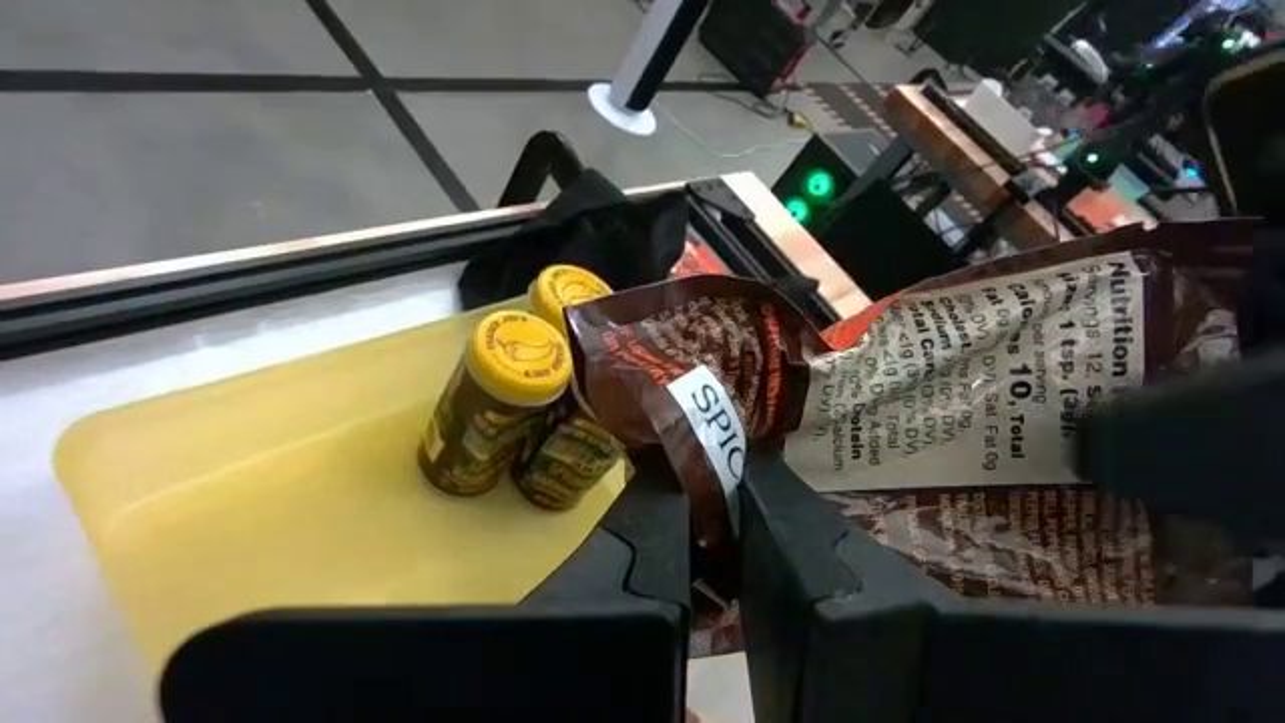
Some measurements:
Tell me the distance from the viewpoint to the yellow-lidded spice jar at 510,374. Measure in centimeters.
28.9 cm
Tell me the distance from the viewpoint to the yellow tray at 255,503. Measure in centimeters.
31.2 cm
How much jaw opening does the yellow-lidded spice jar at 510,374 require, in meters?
0.046 m
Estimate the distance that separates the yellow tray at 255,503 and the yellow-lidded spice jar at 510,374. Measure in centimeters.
14.5 cm
